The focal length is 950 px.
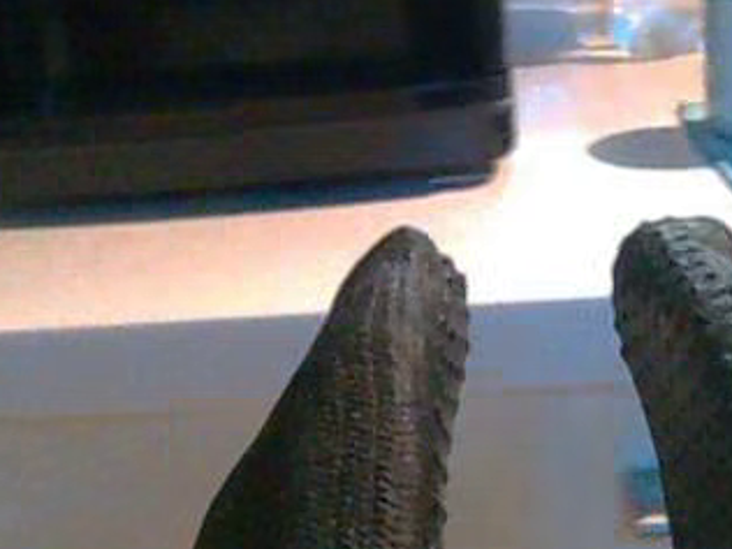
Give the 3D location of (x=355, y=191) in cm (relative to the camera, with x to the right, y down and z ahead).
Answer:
(-0.4, -3.9, 43.8)

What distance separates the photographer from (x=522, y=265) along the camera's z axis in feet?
1.080

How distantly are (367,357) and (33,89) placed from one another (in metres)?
0.432

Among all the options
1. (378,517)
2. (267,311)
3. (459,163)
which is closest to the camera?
(378,517)

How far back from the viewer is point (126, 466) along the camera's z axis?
33.8 cm

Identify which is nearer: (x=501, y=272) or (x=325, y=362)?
(x=325, y=362)

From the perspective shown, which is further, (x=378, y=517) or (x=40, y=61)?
(x=40, y=61)

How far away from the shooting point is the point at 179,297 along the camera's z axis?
338mm

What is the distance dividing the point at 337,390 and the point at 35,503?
0.304m

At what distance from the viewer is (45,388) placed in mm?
329

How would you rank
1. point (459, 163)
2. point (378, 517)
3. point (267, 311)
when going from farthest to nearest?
point (459, 163) > point (267, 311) > point (378, 517)

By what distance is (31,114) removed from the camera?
456mm

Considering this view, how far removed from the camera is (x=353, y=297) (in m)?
0.090

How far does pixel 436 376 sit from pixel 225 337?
241 mm

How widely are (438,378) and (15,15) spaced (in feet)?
1.429

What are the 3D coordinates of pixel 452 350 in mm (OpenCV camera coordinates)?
(8, 7, 89)

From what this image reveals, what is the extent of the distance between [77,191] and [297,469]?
1.341 ft

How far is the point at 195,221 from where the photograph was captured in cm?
42.4

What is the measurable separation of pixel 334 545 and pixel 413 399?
0.015 metres

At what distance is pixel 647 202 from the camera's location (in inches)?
14.70

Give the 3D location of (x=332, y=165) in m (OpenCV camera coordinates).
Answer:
(-0.015, -0.051, 0.435)

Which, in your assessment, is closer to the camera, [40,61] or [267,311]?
[267,311]

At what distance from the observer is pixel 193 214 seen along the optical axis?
1.428 feet
